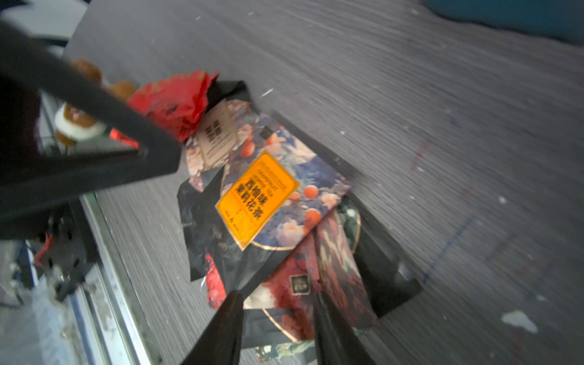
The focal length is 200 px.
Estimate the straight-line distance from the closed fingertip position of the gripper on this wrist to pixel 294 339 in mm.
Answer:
26

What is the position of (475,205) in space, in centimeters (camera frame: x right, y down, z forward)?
(9.3, 1.0, 9.8)

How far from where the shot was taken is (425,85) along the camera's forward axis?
0.375 ft

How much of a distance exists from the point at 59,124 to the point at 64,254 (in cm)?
12.9

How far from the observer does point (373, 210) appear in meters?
0.115

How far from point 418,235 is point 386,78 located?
0.087 metres

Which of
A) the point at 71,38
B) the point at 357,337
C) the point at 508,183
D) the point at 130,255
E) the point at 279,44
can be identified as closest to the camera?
the point at 357,337

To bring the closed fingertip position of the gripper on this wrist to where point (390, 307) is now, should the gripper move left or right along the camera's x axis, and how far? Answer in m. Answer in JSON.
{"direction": "right", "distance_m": 0.052}

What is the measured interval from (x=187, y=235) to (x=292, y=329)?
0.320 ft

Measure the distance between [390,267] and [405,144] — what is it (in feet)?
0.206

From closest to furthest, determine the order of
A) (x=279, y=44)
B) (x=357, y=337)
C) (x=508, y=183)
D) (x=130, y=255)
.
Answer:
(x=357, y=337)
(x=508, y=183)
(x=279, y=44)
(x=130, y=255)

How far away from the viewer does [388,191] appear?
4.47 inches

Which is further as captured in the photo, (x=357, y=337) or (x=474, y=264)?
(x=474, y=264)

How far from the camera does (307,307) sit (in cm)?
10.3

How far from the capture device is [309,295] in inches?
4.06

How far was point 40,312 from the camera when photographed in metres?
0.232

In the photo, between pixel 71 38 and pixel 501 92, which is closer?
pixel 501 92

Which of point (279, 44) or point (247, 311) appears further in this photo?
point (279, 44)

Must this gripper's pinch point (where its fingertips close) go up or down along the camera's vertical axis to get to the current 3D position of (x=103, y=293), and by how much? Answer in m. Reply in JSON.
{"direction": "down", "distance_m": 0.048}

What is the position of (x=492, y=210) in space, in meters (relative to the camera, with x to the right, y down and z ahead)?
(0.098, 0.012, 0.095)

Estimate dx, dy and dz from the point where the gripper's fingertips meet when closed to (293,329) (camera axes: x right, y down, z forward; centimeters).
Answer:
(0.5, 1.8, 0.9)

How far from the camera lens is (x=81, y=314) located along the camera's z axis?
20.2 centimetres

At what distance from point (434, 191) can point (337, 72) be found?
90 millimetres

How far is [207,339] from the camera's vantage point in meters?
0.067

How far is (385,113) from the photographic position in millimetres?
121

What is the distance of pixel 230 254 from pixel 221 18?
199mm

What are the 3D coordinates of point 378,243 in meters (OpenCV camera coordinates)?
(0.052, 0.030, 0.109)
